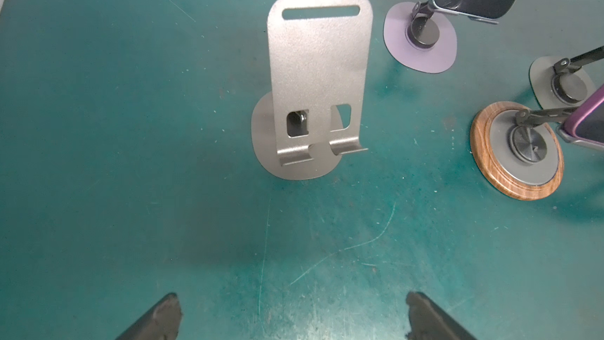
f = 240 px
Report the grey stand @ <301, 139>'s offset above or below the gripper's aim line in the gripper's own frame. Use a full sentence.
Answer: For the arm to point straight at the grey stand @ <301, 139>, its up/down shift in the gripper's frame is 1.6 in up.
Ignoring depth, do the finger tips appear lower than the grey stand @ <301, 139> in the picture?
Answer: Yes.
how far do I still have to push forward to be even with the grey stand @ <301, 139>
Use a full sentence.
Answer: The forward offset of the grey stand @ <301, 139> from the gripper's fingertips along the tool axis is 3.3 in.
